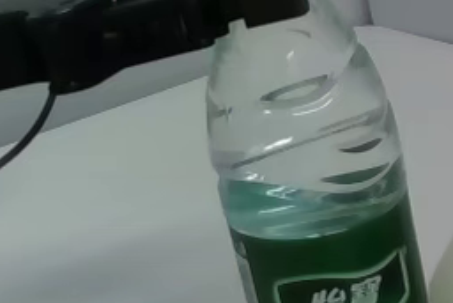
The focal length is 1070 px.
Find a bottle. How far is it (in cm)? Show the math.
Pixel: (307, 156)
Endpoints: (221, 202), (400, 159)
Apparent size = √((400 - 221)² + (202 - 159)²) = 184 px
True size ≈ 5.6 cm
Depth = focal length × true size / apparent size = 1070 × 5.6 / 184 = 32.6 cm
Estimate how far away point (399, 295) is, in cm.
33.2
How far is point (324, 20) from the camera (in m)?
0.32
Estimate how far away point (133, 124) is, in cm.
71.8
